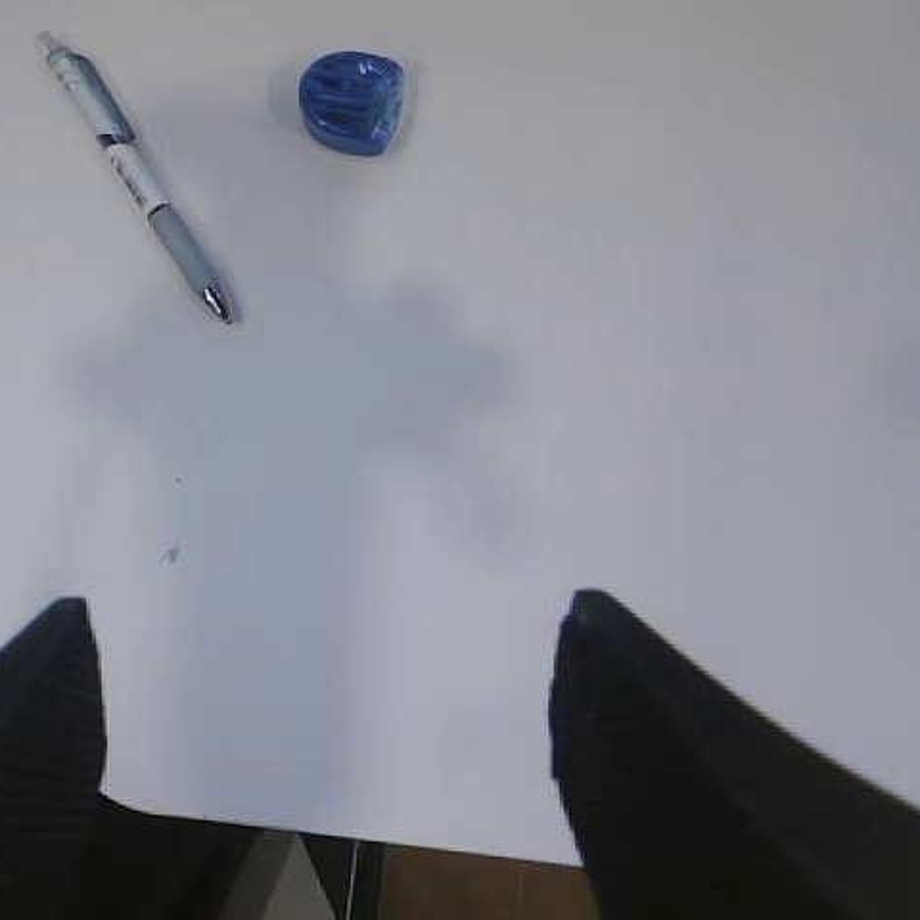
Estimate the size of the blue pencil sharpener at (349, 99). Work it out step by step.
True size ≈ 3.9 cm
Edges: (342, 153), (357, 52)
Size in pixels = sqrt((357 - 342)^2 + (153 - 52)^2) = 102 px
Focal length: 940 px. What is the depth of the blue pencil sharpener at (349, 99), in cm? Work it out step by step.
Depth = focal length * true size / size in pixels = 940 * 3.9 / 102 = 35.9 cm
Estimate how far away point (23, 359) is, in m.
0.389
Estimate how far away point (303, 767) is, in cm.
35.9
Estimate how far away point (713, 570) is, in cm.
35.5
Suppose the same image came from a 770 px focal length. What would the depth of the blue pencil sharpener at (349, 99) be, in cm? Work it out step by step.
Depth = focal length * true size / size in pixels = 770 * 3.9 / 102 = 29.4 cm
